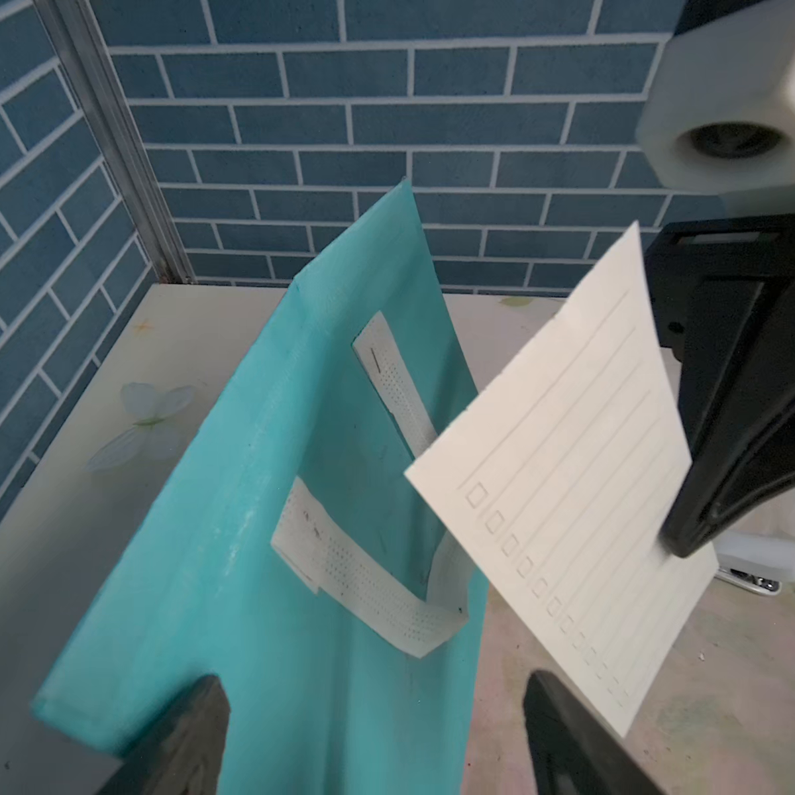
distance gripper fingertips→the narrow cream-white lined paper receipt located at (549, 478)? Measure in inches. 2 inches
